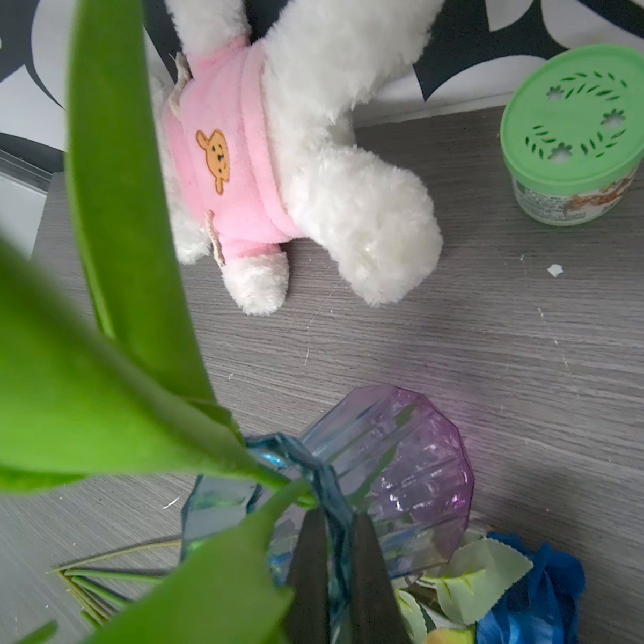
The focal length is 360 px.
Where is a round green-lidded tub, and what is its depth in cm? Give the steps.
Position in the image: (583, 115)
Endpoints: (512, 96), (638, 163)
Size in the image = sqrt((638 - 512)**2 + (163 - 96)**2) = 143 px
True size ~ 6.8 cm
Distance from the camera = focal length * true size / size in the image = 360 * 6.8 / 143 = 17.1 cm
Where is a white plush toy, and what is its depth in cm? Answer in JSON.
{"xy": [271, 177], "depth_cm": 23.0}
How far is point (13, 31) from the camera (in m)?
0.318
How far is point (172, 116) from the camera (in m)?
0.258
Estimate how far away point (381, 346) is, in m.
0.256
